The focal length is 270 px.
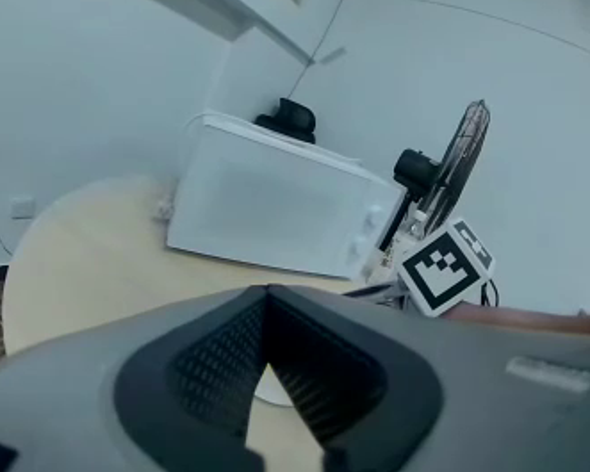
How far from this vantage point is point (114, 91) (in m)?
0.823

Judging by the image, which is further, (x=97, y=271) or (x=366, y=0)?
(x=366, y=0)

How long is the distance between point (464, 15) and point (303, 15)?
1032 millimetres

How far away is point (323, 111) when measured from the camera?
1699 mm

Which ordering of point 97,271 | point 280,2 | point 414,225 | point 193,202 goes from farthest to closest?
point 280,2 > point 414,225 > point 193,202 > point 97,271

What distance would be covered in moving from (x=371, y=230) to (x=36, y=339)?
0.623 metres

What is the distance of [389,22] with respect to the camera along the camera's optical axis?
1.379m

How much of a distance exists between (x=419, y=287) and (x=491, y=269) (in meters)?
0.068

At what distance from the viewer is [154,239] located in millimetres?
501

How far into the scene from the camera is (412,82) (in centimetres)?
143.6

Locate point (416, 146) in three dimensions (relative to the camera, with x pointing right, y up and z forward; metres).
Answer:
(0.748, 0.504, 1.526)

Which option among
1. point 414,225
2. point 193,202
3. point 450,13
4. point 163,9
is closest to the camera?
point 193,202

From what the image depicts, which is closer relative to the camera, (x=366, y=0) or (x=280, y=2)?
(x=280, y=2)

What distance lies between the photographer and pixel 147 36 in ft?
2.562

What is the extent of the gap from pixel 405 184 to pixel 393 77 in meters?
0.787

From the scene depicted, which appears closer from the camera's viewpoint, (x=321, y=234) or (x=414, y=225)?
(x=321, y=234)

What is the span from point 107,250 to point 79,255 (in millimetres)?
52

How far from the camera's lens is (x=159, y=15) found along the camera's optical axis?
758 mm

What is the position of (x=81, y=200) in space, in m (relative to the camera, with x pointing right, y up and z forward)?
(-0.457, 0.052, 0.474)

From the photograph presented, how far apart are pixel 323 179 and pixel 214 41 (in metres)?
1.084

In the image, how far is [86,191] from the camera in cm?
50.8

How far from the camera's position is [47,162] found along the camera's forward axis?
763 millimetres

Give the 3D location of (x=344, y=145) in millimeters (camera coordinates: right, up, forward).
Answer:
(340, 583, 1699)
